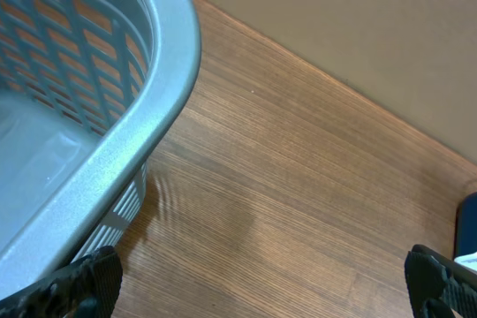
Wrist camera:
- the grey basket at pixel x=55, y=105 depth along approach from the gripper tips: 24.3 centimeters.
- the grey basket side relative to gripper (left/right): Left.
